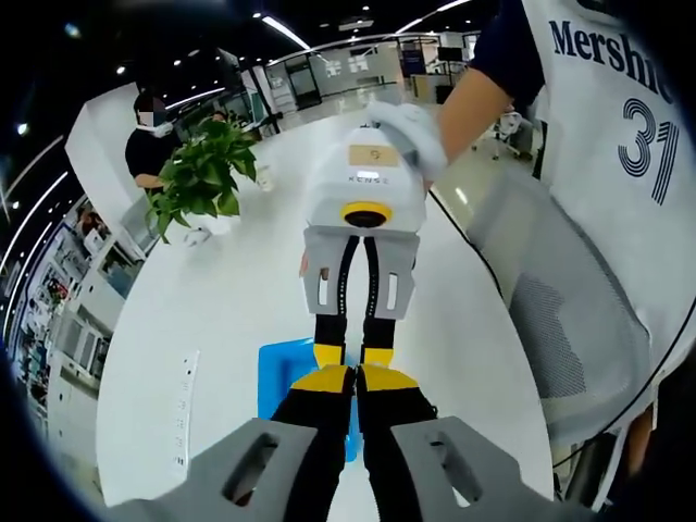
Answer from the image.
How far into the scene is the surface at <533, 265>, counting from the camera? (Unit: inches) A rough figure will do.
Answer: 11 in.
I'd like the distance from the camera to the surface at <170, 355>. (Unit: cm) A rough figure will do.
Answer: 38 cm.
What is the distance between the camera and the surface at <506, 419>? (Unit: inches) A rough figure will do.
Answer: 8 in.
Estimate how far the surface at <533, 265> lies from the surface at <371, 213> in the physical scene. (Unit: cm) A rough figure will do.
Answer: 34 cm.
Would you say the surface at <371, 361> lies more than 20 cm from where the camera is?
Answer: No.
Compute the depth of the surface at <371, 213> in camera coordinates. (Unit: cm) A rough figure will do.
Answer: 12 cm.
